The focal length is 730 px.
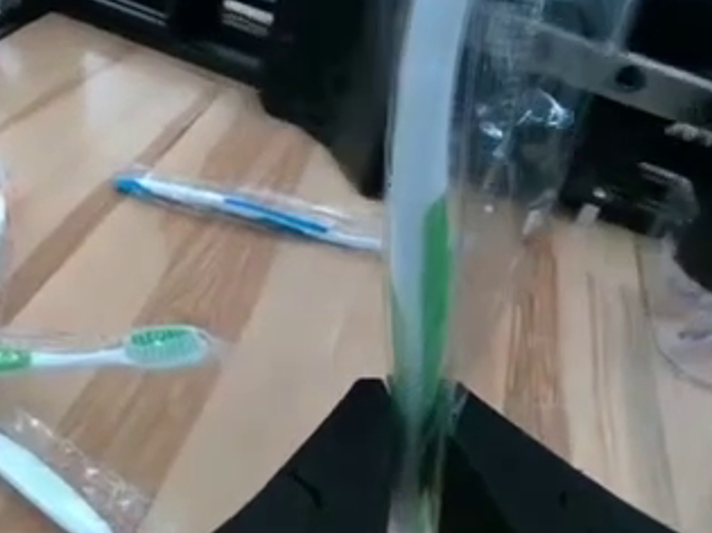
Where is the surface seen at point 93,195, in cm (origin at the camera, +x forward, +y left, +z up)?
(39.0, 14.0, 3.8)

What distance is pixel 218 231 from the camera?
0.40 m

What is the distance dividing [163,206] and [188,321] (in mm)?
88

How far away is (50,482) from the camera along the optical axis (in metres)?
0.25

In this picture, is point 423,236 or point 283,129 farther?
point 283,129

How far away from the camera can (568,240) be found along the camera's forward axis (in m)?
0.51

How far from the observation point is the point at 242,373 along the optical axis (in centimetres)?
32.7

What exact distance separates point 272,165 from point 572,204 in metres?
0.22

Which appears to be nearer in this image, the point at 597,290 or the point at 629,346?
the point at 629,346

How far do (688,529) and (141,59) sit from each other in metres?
0.45

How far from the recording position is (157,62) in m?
0.53

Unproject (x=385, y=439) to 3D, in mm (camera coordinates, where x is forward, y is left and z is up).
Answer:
(84, -3, -20)

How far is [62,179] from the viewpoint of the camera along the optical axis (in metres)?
0.39

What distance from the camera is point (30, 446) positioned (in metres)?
0.27

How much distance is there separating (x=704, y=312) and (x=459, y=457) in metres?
0.43

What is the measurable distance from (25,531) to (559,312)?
0.31 m

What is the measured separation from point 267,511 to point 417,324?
0.03 metres

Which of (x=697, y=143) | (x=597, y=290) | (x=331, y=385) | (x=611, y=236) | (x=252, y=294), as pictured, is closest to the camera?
(x=697, y=143)

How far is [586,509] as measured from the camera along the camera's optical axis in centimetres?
6.7

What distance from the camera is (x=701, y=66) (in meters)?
0.16

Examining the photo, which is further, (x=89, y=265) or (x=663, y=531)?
(x=89, y=265)

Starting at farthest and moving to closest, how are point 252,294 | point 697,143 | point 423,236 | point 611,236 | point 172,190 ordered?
point 611,236 > point 172,190 > point 252,294 > point 697,143 > point 423,236

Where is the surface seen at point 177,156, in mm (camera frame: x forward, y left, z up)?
(443, 108, 66)
